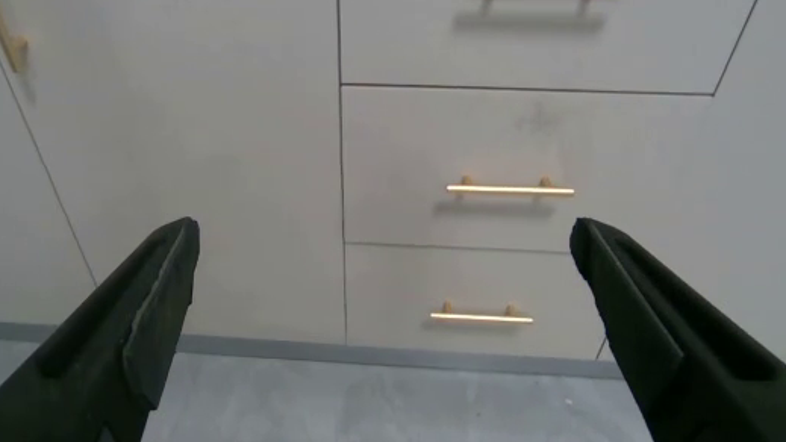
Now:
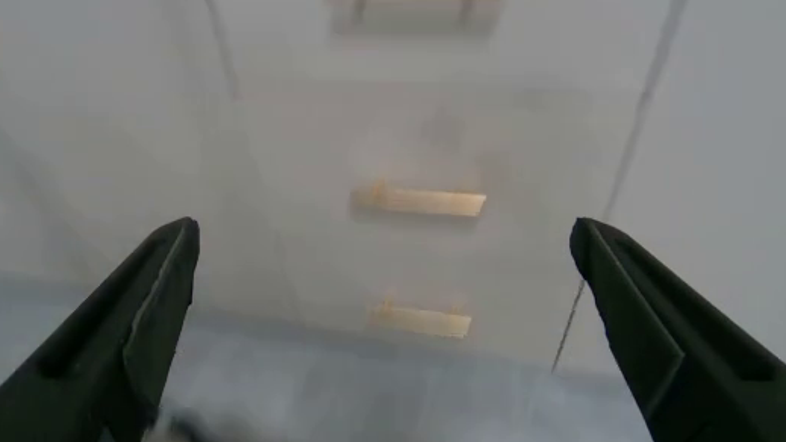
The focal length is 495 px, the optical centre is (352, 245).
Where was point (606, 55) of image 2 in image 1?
[686, 55]
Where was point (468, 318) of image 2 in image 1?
[529, 319]
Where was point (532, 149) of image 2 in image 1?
[613, 139]
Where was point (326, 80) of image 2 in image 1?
[438, 78]
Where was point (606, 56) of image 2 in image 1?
[685, 56]
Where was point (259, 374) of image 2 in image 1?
[292, 408]
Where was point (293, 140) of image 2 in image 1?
[389, 138]
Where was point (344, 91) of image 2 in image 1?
[453, 88]
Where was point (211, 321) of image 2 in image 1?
[224, 360]
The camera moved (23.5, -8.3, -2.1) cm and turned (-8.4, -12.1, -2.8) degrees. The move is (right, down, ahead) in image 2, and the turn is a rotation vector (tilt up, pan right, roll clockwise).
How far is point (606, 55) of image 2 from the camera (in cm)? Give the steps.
In image 1: (686, 55)
Lens distortion: small
Without the rotation = (686, 55) rotated by (8.4, 12.1, 2.8) degrees = (919, -61)
Disparity in x = 919 - 606 = 313 px
Pixels from centre = 919 - 352 = 567 px
Depth = (focal length * move right - pixels from centre * move ahead) / disparity = (495 * 23.5 - 567 * (-2.1)) / 313 = (11632.5 - (-1190.7)) / 313 = 12823.2 / 313 = 41.0 cm
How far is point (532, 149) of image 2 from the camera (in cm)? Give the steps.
In image 1: (613, 139)
Lens distortion: small
Without the rotation = (613, 139) rotated by (8.4, 12.1, 2.8) degrees = (792, 55)
Disparity in x = 792 - 532 = 260 px
Pixels from centre = 792 - 352 = 440 px
Depth = (focal length * move right - pixels from centre * move ahead) / disparity = (495 * 23.5 - 440 * (-2.1)) / 260 = (11632.5 - (-924)) / 260 = 12556.5 / 260 = 48.3 cm
